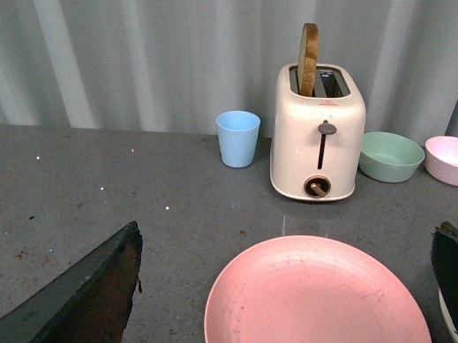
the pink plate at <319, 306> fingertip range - 340 mm
